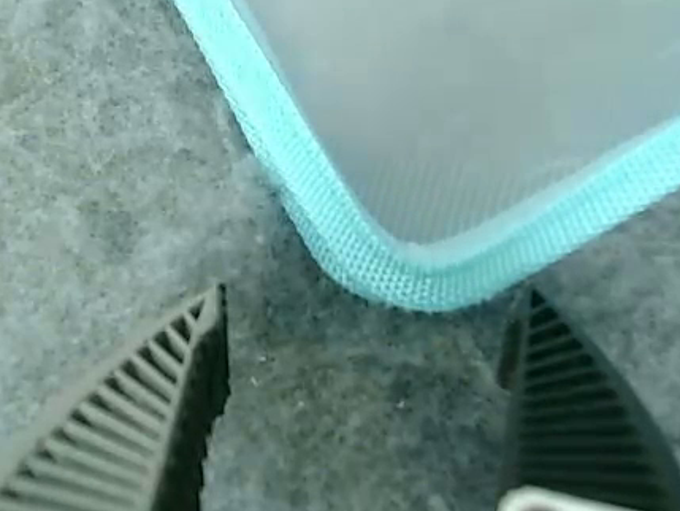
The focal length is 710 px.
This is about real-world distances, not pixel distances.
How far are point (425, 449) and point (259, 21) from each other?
9.7cm

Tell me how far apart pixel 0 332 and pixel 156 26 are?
0.075 metres

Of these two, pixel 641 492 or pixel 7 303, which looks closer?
pixel 641 492

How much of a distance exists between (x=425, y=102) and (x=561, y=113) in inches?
1.13

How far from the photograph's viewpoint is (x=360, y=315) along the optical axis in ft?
0.492

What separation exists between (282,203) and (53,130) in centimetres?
5.5

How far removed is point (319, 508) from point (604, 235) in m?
0.080

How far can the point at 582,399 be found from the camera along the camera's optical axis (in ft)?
0.343

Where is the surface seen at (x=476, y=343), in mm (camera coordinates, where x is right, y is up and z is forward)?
(28, -18, 150)

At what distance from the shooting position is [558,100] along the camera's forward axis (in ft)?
0.500

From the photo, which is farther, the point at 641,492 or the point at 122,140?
the point at 122,140

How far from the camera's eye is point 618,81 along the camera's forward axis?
15.3 centimetres

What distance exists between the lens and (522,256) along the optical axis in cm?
14.4

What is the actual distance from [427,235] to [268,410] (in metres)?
0.048

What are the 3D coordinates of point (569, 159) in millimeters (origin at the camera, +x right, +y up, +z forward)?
(47, 20, 148)

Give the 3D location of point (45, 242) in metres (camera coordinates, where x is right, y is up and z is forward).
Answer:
(-0.064, 0.003, 0.154)

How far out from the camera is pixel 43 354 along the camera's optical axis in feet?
0.484

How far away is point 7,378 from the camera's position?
5.91 inches

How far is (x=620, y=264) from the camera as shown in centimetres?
14.7

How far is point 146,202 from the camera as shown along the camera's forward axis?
155 mm

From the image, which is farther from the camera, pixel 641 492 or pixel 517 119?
pixel 517 119
